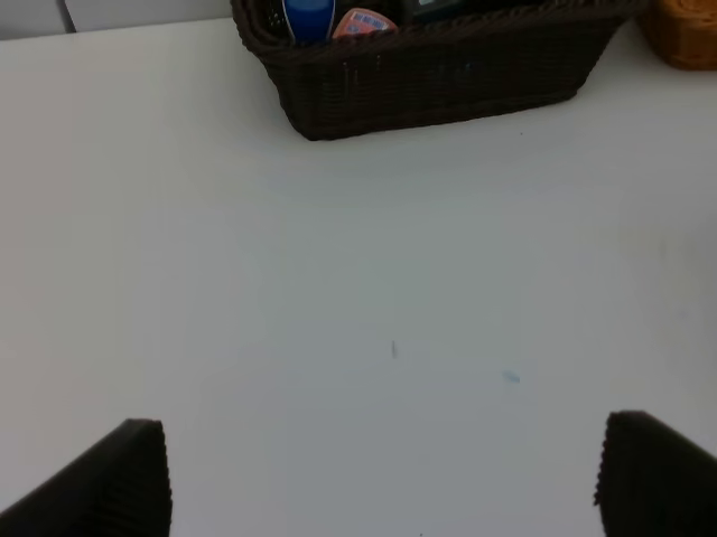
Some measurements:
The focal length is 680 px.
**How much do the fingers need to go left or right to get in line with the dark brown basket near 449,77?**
57 millimetres right, approximately.

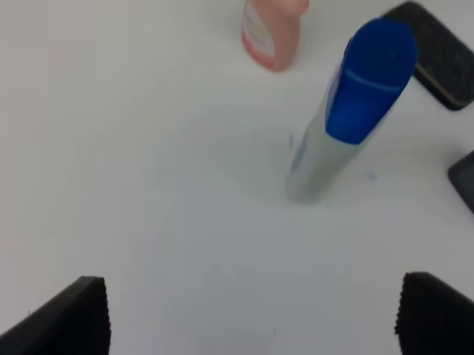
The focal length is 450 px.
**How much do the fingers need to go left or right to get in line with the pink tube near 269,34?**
21 millimetres right, approximately.

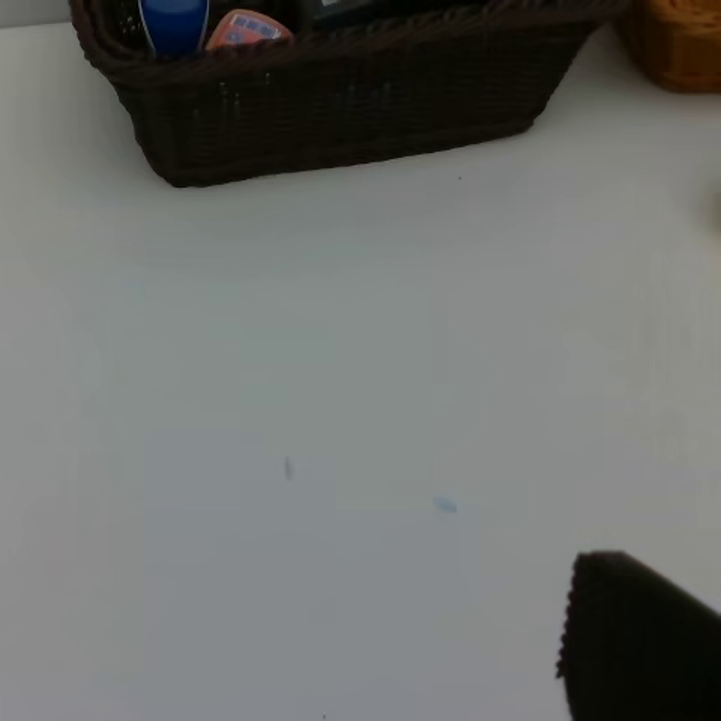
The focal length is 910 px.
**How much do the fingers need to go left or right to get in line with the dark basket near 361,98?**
56 millimetres right, approximately.

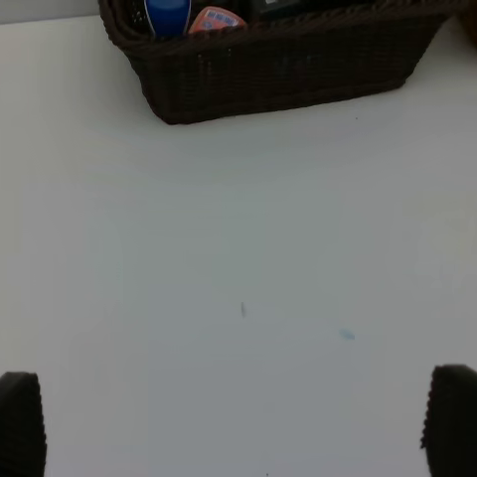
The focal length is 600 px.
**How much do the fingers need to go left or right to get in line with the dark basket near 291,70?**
56 millimetres right, approximately.

